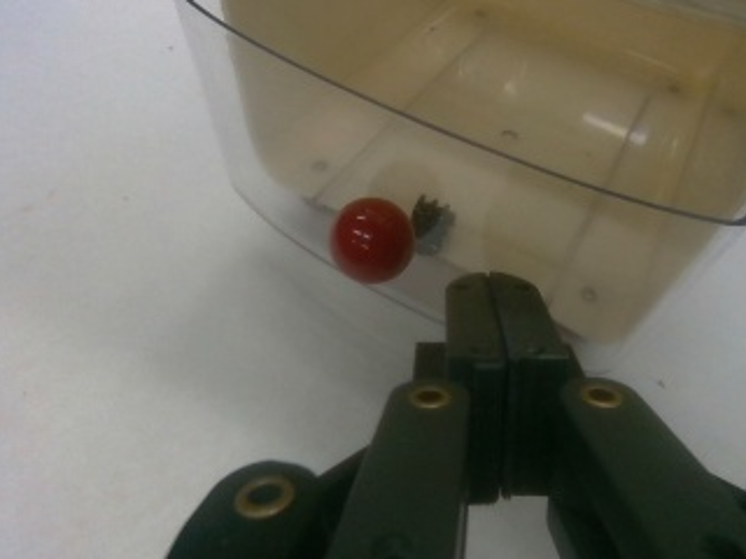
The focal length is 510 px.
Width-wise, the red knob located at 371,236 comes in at 0.5 inches.
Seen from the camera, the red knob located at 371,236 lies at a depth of 3.3 inches.
